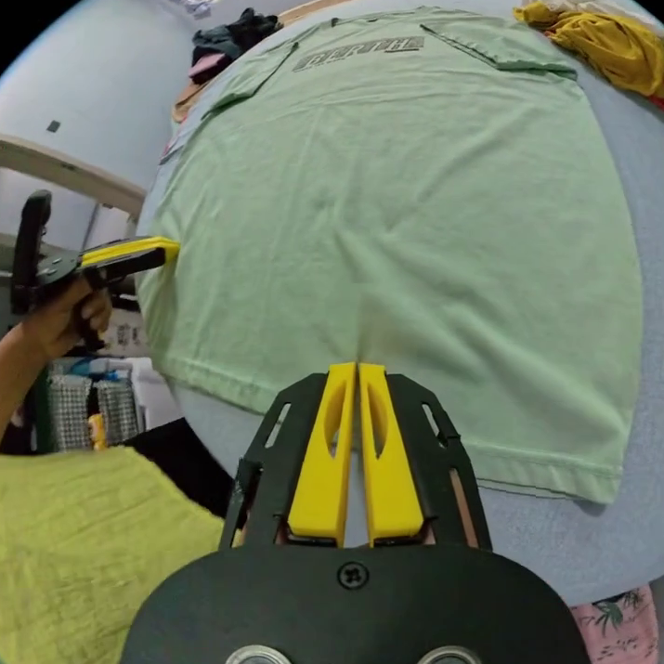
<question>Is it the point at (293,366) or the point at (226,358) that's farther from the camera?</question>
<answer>The point at (226,358).</answer>
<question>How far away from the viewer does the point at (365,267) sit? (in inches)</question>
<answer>Roughly 9.4 inches.</answer>
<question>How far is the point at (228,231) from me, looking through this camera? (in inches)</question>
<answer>Roughly 13.0 inches.</answer>
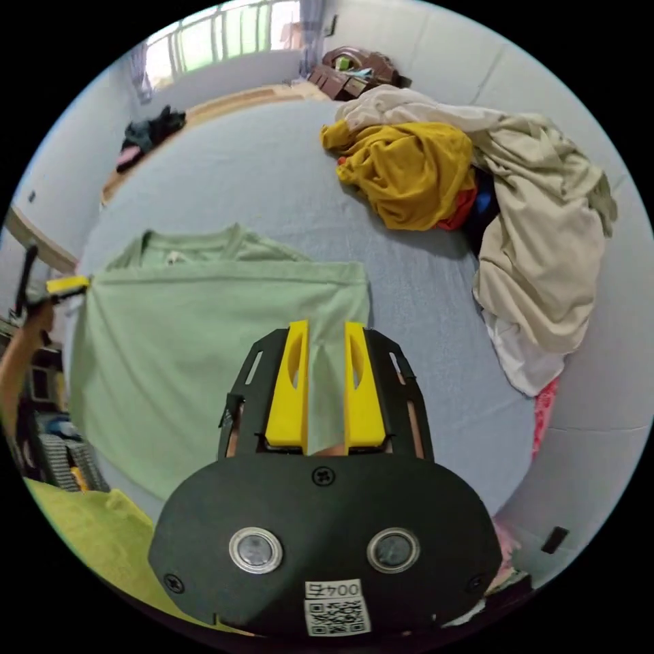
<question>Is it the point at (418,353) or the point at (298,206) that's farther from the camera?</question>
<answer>The point at (298,206).</answer>
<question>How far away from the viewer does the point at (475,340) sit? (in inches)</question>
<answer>Roughly 10.4 inches.</answer>
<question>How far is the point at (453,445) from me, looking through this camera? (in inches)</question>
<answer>Roughly 8.9 inches.</answer>
